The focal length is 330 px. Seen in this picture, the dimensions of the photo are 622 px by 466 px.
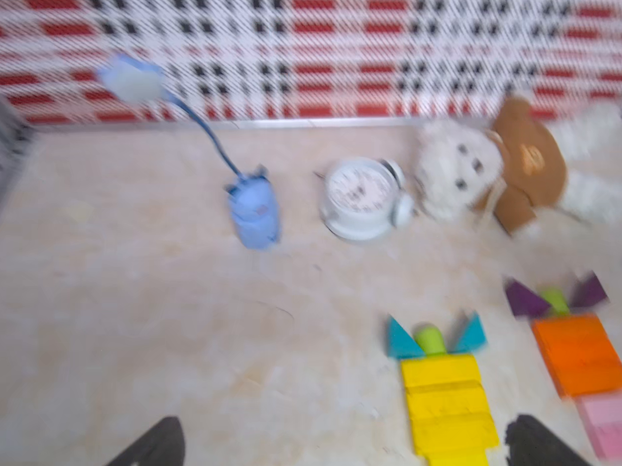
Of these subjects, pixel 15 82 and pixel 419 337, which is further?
pixel 15 82

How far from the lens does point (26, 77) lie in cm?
59.3

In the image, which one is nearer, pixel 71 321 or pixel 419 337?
pixel 419 337

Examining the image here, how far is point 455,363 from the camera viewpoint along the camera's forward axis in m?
0.368

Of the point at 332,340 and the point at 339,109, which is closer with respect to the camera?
the point at 332,340

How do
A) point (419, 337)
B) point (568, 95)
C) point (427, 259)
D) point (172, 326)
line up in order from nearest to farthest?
1. point (419, 337)
2. point (172, 326)
3. point (427, 259)
4. point (568, 95)

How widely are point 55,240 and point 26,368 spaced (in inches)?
6.50

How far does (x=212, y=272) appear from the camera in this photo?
461 millimetres

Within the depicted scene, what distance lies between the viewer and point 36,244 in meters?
0.493

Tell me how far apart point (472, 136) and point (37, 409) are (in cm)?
60.4

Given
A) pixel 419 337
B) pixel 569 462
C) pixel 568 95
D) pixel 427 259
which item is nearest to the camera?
pixel 569 462

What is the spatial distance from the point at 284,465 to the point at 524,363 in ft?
0.978

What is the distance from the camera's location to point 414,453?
33.5 cm

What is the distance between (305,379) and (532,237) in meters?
0.385

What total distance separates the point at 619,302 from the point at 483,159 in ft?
0.862

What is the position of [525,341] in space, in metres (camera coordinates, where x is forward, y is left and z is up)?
(0.392, -0.272, -0.129)

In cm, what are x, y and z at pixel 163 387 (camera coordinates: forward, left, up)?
(38.3, 16.0, -16.1)

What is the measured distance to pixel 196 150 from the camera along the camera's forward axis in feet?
1.936

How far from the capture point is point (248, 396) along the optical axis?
373 mm

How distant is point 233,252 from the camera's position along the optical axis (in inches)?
18.79

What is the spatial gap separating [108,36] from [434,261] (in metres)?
0.578

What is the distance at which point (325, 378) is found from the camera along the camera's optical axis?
380mm

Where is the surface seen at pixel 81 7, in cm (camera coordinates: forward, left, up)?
(51.9, 31.8, 29.5)
